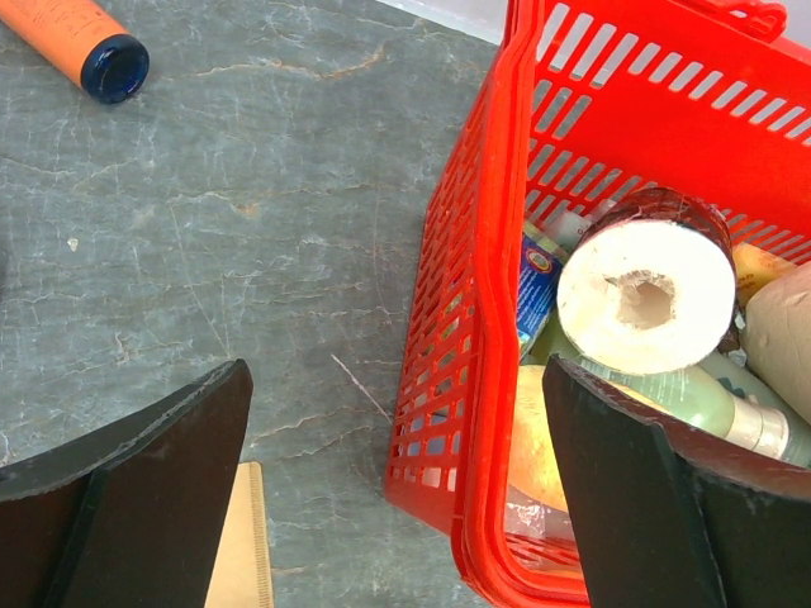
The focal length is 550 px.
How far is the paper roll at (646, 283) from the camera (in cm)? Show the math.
Physical size ≈ 9.4 cm
Opposite edges: (646, 219), (646, 373)
Size in the image = 373 − 219 = 154 px
Distance from the camera = focal length × physical size ÷ size in the image = 550 × 9.4 ÷ 154 = 33.6 cm
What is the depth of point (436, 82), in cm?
53.8
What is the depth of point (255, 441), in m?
0.383
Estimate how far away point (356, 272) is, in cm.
44.7
